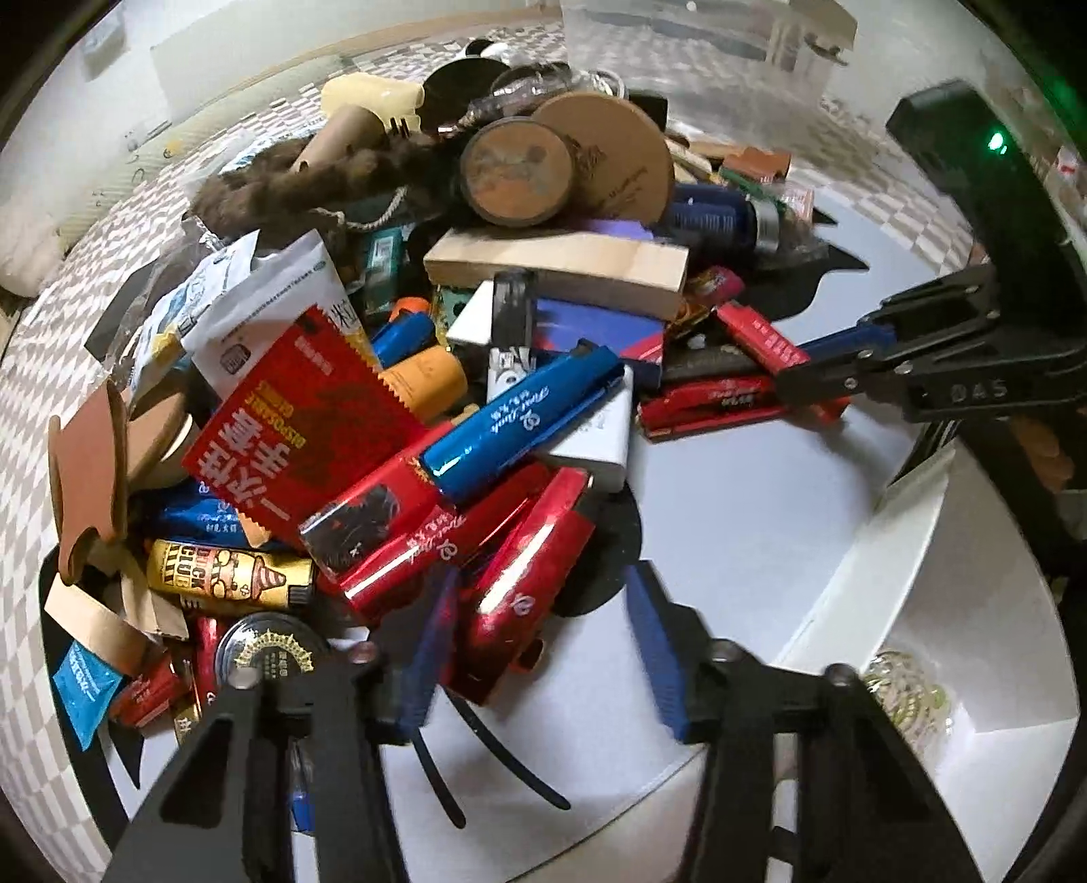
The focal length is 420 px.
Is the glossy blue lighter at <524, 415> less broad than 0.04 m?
yes

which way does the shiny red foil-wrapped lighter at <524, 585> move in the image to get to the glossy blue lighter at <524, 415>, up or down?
up

